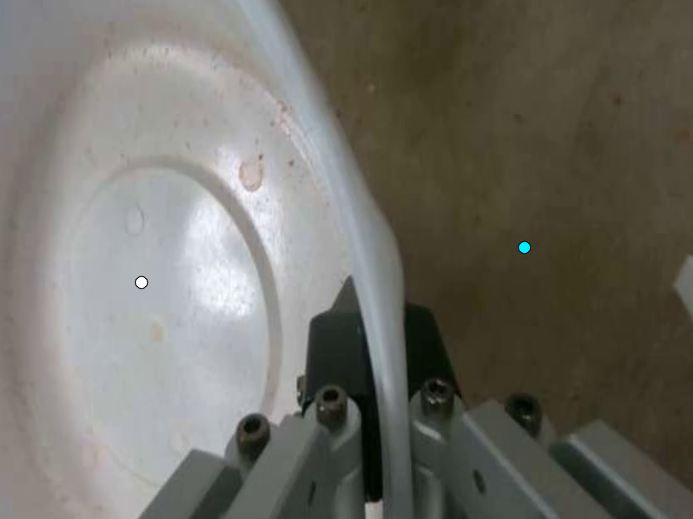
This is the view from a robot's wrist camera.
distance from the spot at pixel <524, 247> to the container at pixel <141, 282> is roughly 78 cm
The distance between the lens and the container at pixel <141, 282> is 18 cm.
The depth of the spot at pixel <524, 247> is 82 cm.
